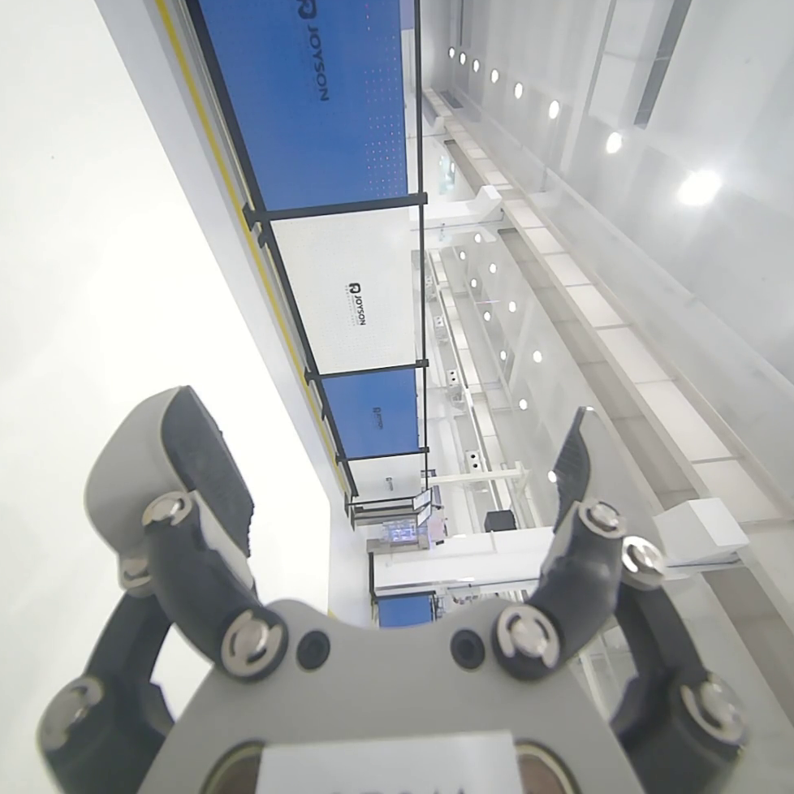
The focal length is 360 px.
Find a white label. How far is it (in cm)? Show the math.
Position in the image: (449, 762)
Edges: (261, 762), (515, 762)
Size in the image = 515 − 261 = 254 px
Physical size ≈ 3.4 cm
Depth = focal length × physical size ÷ size in the image = 360 × 3.4 ÷ 254 = 4.8 cm
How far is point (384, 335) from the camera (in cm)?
213.0
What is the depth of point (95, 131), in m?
0.237
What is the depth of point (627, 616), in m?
0.079
